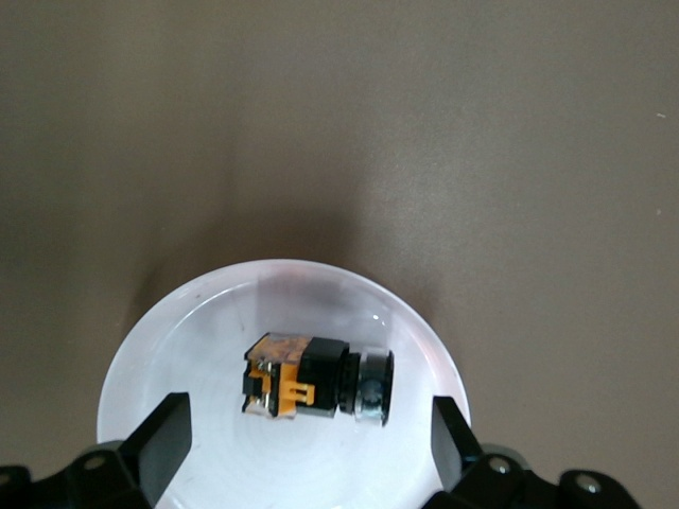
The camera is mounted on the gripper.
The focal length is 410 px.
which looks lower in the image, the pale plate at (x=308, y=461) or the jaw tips the pale plate at (x=308, y=461)
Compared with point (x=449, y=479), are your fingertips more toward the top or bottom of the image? top
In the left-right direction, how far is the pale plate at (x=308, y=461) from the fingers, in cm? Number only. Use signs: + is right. -0.7
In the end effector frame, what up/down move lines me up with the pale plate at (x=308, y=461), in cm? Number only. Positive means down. 5.8
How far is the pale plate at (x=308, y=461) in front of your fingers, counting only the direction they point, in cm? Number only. 5.1
